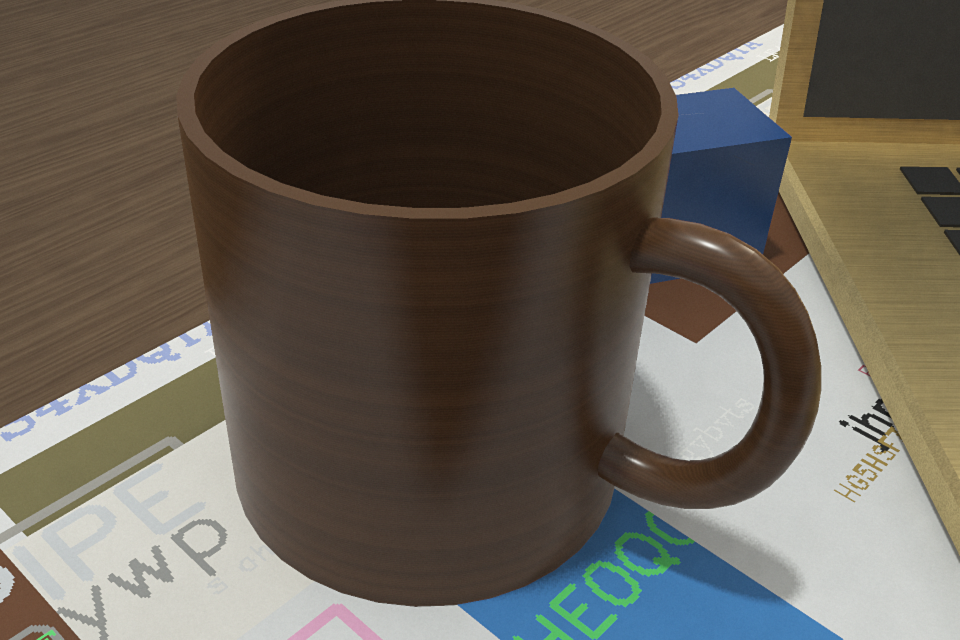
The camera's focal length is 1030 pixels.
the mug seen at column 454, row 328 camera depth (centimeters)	16.8
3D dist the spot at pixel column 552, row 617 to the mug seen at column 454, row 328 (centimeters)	7.6
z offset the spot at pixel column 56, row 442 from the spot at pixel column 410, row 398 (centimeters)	6.8
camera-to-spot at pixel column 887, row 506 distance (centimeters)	23.9
